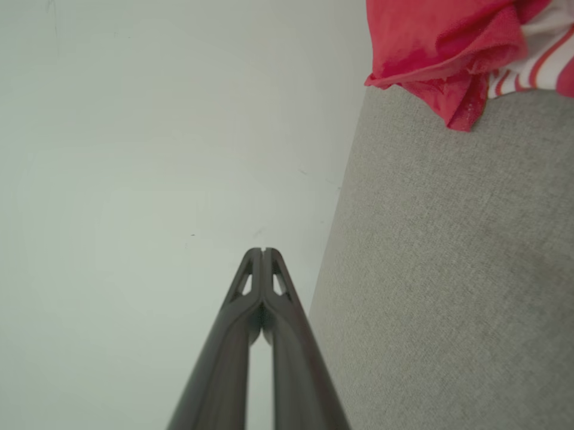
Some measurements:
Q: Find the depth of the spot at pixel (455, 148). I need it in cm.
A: Looks like 19.1 centimeters.
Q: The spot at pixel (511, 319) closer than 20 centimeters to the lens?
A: Yes.
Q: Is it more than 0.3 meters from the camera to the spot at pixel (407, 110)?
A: No.
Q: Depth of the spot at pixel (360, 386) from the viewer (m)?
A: It's roughly 0.282 meters from the lens.
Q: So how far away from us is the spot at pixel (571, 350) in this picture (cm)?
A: I'd say 11.2 centimeters.
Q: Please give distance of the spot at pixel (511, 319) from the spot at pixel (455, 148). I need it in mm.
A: Estimated: 104 millimeters.
